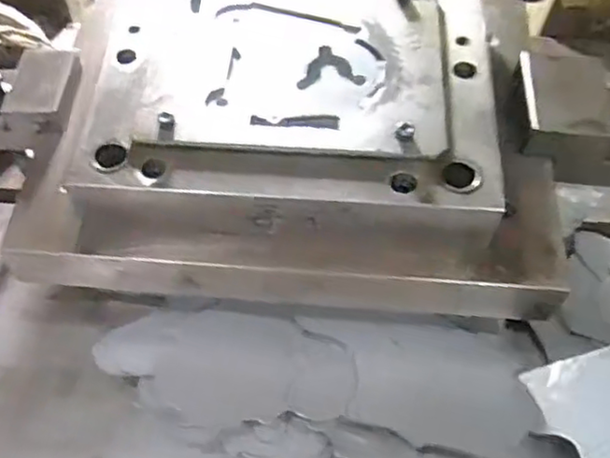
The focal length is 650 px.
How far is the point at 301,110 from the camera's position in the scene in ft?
1.718

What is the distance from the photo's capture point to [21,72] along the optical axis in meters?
0.585

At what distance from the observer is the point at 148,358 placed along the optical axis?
528 mm

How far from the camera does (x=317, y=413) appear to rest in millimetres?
528

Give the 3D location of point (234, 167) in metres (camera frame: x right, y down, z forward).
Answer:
(-0.053, -0.045, 0.493)

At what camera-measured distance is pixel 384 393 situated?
21.33 inches

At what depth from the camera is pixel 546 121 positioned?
1.797ft

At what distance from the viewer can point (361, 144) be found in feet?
1.636

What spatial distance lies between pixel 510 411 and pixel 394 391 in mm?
93

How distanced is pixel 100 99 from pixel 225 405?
271mm

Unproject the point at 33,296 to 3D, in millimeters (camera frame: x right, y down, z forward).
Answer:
(-272, 67, 622)

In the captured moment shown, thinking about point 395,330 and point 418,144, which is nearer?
point 418,144

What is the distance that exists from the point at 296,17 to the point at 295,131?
0.130m

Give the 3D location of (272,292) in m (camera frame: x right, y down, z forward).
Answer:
(-0.026, 0.050, 0.509)

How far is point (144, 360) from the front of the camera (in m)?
0.529

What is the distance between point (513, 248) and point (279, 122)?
209 mm

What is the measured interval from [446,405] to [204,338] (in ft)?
0.685

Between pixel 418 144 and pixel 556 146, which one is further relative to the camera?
pixel 556 146

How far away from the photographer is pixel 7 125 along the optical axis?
0.575 metres

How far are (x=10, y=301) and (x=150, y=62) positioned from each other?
278mm
